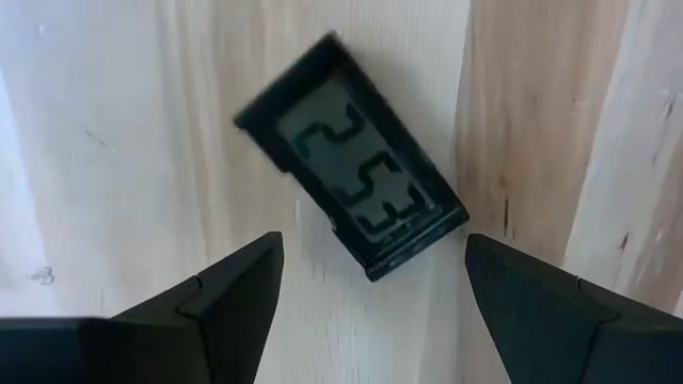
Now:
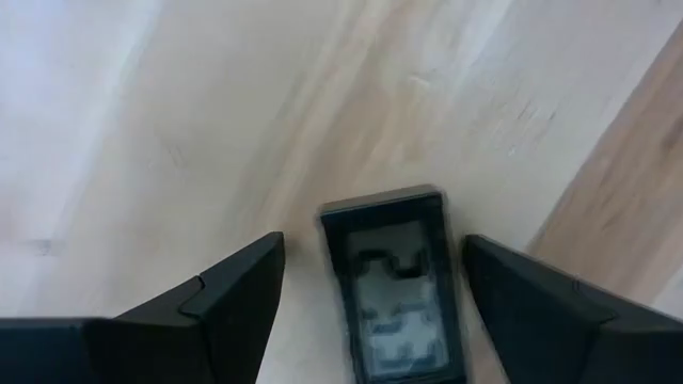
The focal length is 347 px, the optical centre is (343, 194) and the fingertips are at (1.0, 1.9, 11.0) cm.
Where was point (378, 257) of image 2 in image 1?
[316, 132]
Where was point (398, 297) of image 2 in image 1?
[356, 159]
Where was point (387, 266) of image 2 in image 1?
[328, 135]
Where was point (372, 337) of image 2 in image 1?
[349, 208]
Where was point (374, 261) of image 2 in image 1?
[314, 137]
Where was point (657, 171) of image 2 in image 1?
out of view
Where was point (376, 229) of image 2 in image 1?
[299, 105]
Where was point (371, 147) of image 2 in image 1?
[263, 32]
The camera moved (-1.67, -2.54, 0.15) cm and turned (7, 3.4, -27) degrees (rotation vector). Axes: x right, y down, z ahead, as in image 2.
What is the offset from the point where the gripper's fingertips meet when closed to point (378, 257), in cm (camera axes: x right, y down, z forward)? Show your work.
In image 1: (316, 132)
Lens distortion: small
With the camera's turn undone = (316, 132) rotated by (-7, -3.4, 27) degrees = (318, 163)
Parallax in y = 163 − 257 = -94 px
Pixels from centre = 163 − 194 = -31 px
Depth = (focal length × move down − pixels from centre × move ahead) ÷ parallax = (347 × (-2.54) − (-31) × 0.15) ÷ (-94) = (-881.38 − (-4.65)) ÷ (-94) = -876.73 ÷ (-94) = 9.3 cm
Right of the camera = (x − centre x) × depth ÷ focal length = (378 − 343) × 9.3 ÷ 347 = 0.9 cm
Down from the camera = (y − centre y) × depth ÷ focal length = (257 − 194) × 9.3 ÷ 347 = 1.7 cm
Offset = (right, down, depth) − fingertips = (0.9, 1.7, 9.3) − (1.0, 1.9, 11.0) = (-0.1, -0.2, -1.7) cm
Between the fingers? yes
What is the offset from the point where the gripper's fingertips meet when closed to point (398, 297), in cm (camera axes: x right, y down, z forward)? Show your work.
In image 1: (356, 159)
Lens distortion: small
With the camera's turn undone = (356, 159) rotated by (-7, -3.4, 27) degrees = (341, 205)
Parallax in y = 205 − 297 = -92 px
Pixels from centre = 205 − 194 = 11 px
Depth = (focal length × move down − pixels from centre × move ahead) ÷ parallax = (347 × (-2.54) − 11 × 0.15) ÷ (-92) = (-881.38 − 1.65) ÷ (-92) = -883.03 ÷ (-92) = 9.6 cm
Right of the camera = (x − centre x) × depth ÷ focal length = (398 − 343) × 9.6 ÷ 347 = 1.5 cm
Down from the camera = (y − centre y) × depth ÷ focal length = (297 − 194) × 9.6 ÷ 347 = 2.8 cm
Offset = (right, down, depth) − fingertips = (1.5, 2.8, 9.6) − (1.0, 1.9, 11.0) = (0.5, 0.9, -1.4) cm
Between the fingers? yes
